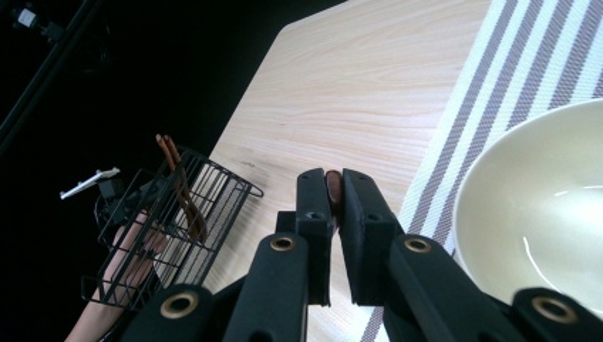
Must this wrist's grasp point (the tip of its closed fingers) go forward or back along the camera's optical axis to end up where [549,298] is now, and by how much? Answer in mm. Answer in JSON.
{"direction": "back", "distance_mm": 59}

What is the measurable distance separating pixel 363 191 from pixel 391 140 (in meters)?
0.255

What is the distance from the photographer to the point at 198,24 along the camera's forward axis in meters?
1.112

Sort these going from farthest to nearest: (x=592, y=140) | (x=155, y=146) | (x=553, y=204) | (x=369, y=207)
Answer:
1. (x=155, y=146)
2. (x=553, y=204)
3. (x=592, y=140)
4. (x=369, y=207)

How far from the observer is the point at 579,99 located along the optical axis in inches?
8.68

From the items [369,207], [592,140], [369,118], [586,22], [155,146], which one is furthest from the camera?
[155,146]

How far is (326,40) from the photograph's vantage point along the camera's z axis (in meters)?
0.531

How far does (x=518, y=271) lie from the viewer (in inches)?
7.05

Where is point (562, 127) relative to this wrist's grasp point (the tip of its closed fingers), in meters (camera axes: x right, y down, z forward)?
(0.132, -0.032, 0.053)

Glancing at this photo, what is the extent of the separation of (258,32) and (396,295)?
130.5 centimetres

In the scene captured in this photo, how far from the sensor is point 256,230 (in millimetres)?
430

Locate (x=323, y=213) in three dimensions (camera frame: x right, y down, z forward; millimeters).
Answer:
(6, 11, 80)

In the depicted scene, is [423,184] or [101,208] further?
[101,208]

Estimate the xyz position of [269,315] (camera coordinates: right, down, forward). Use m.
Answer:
(-0.005, 0.023, 0.050)

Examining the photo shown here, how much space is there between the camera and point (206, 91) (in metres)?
1.187

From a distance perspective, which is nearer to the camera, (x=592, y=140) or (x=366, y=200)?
(x=366, y=200)

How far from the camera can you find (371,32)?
0.445 m

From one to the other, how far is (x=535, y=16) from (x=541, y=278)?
0.765ft

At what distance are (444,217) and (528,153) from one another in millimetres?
89

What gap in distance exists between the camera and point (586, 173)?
174mm

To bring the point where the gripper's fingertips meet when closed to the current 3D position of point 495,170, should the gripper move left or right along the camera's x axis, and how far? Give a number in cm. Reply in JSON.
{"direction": "right", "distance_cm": 10.6}

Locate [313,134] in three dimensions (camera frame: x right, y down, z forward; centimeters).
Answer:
(1.9, -5.2, 43.5)

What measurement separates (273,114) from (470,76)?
1.079 ft

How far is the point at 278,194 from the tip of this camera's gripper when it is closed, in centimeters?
32.3

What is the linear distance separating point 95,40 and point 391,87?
3.363ft

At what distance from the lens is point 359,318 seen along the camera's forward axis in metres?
0.265

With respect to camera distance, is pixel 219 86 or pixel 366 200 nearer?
pixel 366 200
